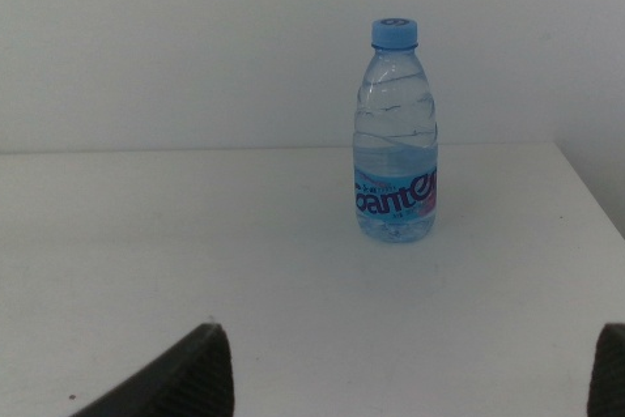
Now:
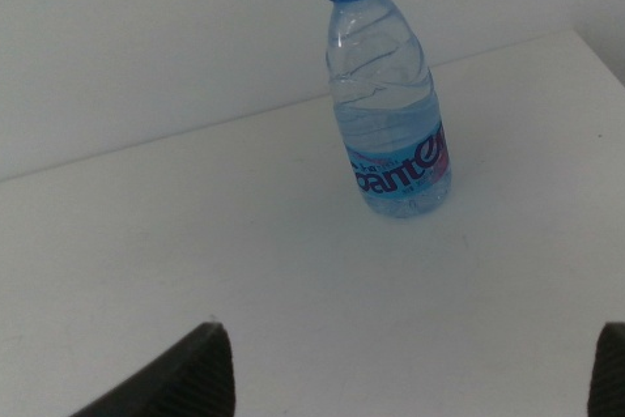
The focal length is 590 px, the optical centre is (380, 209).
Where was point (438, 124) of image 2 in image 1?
[434, 168]
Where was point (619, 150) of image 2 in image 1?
[574, 230]
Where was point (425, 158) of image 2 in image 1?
[418, 191]
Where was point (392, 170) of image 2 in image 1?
[389, 194]
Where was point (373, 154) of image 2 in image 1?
[376, 177]
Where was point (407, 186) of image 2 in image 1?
[398, 211]
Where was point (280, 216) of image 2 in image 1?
[282, 223]
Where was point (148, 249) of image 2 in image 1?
[160, 226]
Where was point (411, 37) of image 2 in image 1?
[428, 93]
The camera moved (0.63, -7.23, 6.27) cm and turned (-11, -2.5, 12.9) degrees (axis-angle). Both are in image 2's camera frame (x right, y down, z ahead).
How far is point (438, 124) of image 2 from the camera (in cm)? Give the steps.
Match in image 1: (434, 168)
Lens distortion: small
Corrected for the turn = (434, 168) rotated by (11, 2.5, -12.9) degrees = (438, 37)
Shift in y = 37 - 124 = -87 px
Pixels from centre = 37 - 209 = -172 px
Depth = (focal length * move down - pixels from centre * move ahead) / shift = (590 * (-7.23) - (-172) * 6.27) / (-87) = (-4265.7 - (-1078.44)) / (-87) = -3187.26 / (-87) = 36.6 cm
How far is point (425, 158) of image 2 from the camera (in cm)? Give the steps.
Match in image 1: (418, 191)
Lens distortion: small
Corrected for the turn = (418, 191) rotated by (11, 2.5, -12.9) degrees = (427, 65)
Shift in y = 65 - 158 = -93 px
Pixels from centre = 65 - 209 = -144 px
Depth = (focal length * move down - pixels from centre * move ahead) / shift = (590 * (-7.23) - (-144) * 6.27) / (-93) = (-4265.7 - (-902.88)) / (-93) = -3362.82 / (-93) = 36.2 cm
